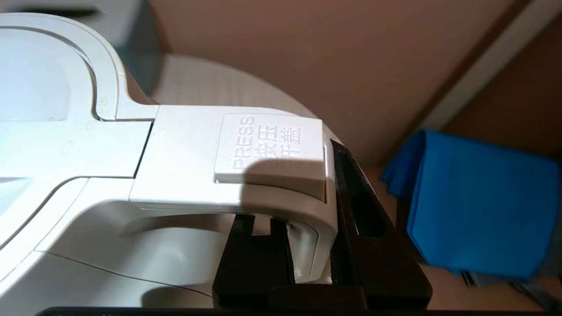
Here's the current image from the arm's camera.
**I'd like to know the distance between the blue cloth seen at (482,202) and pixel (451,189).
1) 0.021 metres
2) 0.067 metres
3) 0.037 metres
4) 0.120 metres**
2

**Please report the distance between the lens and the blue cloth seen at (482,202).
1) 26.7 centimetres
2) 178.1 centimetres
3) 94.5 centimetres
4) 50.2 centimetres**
4

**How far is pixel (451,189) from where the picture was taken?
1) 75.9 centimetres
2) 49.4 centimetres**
2

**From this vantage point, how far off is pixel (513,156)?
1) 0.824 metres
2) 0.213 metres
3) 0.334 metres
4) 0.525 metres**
4

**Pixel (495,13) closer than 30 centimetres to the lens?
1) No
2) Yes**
1

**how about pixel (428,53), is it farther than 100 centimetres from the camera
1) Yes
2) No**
2

